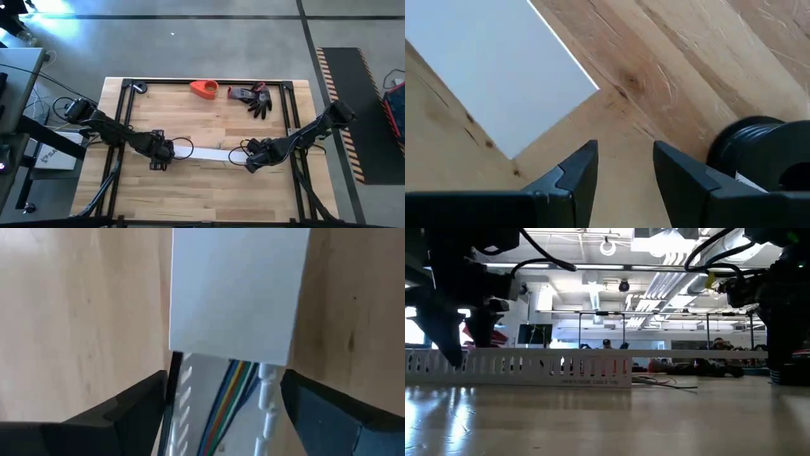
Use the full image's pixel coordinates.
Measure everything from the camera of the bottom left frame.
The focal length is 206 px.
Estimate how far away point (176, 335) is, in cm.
8.6
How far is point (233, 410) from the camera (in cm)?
10.7
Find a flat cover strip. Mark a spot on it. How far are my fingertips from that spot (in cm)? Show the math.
Where the fingertips would meet: at (223, 379), depth ≈ 11.0 cm
Flat cover strip: at (234, 291), depth ≈ 7.9 cm
Ahead = object depth − fingertip depth = 7.9 − 11.0 = -3.1 cm
Right of the fingertips ≈ 0.2 cm
Down from the fingertips ≈ -3.9 cm
Total distance = √(ahead² + right² + down²) = √((-3.1)² + 0.2² + (-3.9)²) = 5.0 cm
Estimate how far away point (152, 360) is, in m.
0.152
